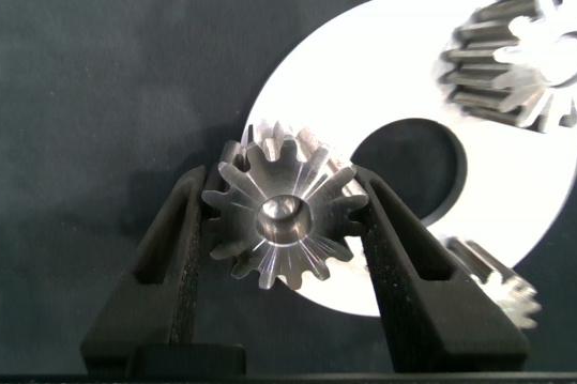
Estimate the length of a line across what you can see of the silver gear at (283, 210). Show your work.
True size ≈ 3.8 cm
Edges: (256, 270), (310, 154)
Size in the image = sqrt((310 - 256)^2 + (270 - 154)^2) = 128 px
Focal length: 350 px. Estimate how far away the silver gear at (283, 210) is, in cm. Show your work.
Distance from the camera = focal length * true size / size in the image = 350 * 3.8 / 128 = 10.4 cm
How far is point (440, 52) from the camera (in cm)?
12.5
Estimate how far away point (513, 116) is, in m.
0.110
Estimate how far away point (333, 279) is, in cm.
15.8
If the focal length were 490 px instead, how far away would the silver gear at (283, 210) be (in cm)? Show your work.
Distance from the camera = focal length * true size / size in the image = 490 * 3.8 / 128 = 14.5 cm
